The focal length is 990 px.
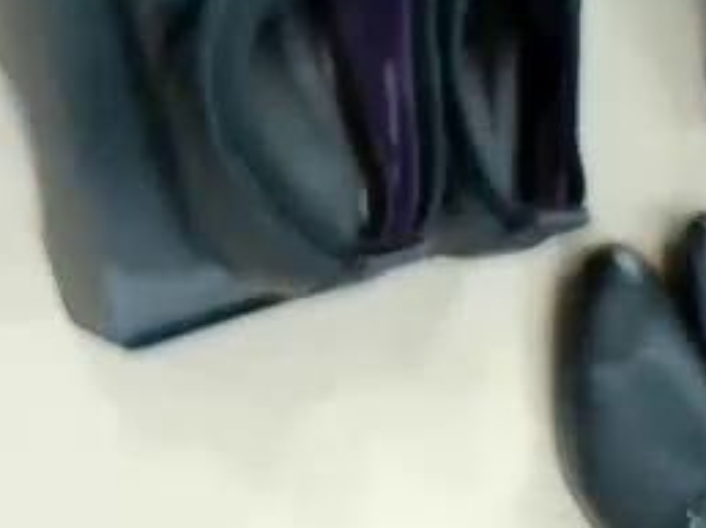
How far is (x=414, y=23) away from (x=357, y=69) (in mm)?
24

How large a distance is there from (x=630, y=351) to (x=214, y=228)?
25.6cm

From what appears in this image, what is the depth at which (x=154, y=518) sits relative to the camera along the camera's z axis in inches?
16.53

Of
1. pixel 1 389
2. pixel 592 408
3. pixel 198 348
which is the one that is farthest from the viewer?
pixel 592 408

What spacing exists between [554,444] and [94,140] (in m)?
0.299

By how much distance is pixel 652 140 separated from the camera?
568 mm

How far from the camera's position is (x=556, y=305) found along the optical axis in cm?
52.7

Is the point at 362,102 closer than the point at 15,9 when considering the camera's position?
Yes

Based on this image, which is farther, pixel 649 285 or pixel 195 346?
pixel 649 285

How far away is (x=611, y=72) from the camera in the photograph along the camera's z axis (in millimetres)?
559

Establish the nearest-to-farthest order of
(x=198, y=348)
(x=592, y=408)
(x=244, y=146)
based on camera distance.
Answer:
(x=244, y=146)
(x=198, y=348)
(x=592, y=408)

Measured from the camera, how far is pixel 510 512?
1.651ft

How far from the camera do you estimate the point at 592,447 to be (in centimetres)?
50.3

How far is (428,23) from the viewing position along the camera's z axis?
30.4 cm

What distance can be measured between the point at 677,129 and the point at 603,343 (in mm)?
162

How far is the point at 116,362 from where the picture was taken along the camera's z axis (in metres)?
0.420

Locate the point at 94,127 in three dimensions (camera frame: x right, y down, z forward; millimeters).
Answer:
(-92, -50, 346)

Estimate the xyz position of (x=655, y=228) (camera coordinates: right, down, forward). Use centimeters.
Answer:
(17.5, -2.4, 56.3)

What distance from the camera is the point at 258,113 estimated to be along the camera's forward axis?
1.007 feet

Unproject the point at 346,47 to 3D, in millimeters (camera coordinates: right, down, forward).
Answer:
(-3, -69, 311)

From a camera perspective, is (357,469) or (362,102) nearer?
(362,102)

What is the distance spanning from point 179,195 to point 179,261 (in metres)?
0.025

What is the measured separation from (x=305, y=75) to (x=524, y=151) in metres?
0.084
